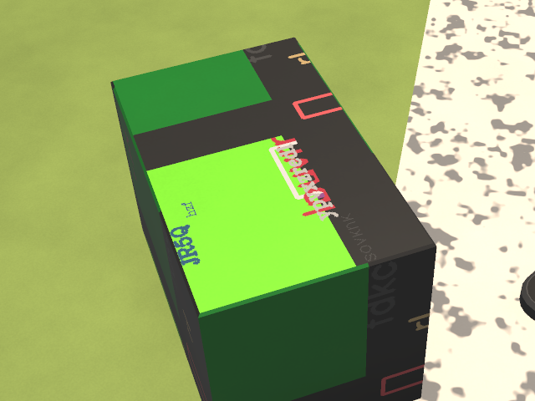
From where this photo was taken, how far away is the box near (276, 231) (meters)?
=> 0.261 m
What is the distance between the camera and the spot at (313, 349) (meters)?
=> 0.267 m
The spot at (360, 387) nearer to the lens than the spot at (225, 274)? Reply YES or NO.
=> NO
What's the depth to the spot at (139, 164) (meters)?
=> 0.294 m
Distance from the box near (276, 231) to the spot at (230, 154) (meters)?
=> 0.038 m
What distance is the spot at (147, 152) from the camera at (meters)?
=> 0.290 m
